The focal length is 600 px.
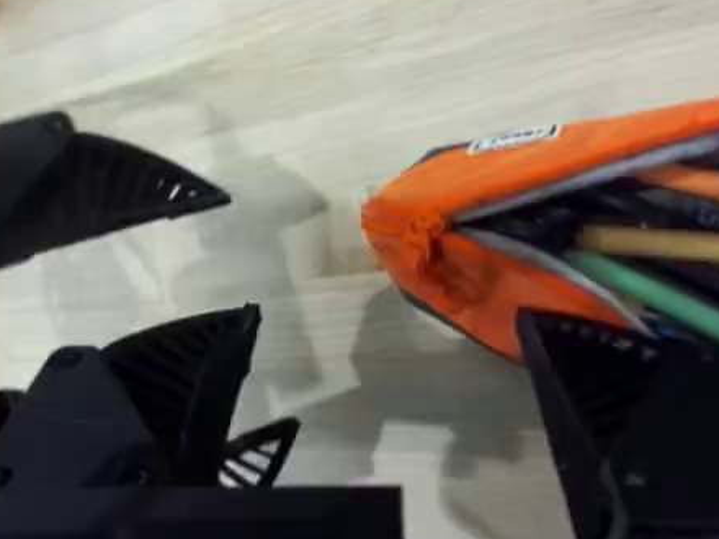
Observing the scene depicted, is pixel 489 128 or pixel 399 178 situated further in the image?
pixel 489 128

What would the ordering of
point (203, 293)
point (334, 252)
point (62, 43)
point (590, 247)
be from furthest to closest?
point (62, 43), point (203, 293), point (334, 252), point (590, 247)

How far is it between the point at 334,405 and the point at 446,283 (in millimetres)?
127

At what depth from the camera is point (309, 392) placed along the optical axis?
330mm

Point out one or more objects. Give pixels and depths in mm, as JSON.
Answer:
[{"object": "orange bag", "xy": [538, 144], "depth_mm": 208}]

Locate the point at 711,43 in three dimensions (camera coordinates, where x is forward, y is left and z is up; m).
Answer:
(0.247, -0.150, 0.096)

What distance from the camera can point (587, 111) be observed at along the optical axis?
0.883 feet

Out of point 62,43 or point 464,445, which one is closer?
point 464,445

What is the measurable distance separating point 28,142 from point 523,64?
214mm

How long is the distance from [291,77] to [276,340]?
5.92 inches

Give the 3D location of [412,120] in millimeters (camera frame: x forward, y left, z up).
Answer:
(308, -28, 77)

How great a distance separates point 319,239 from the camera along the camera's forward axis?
330 millimetres

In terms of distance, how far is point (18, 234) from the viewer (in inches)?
8.76

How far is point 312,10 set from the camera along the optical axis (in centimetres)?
33.7

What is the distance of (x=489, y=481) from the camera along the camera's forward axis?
0.285 metres

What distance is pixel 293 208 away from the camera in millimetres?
338

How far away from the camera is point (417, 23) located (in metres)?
0.308

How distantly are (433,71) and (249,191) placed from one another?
12.7 centimetres
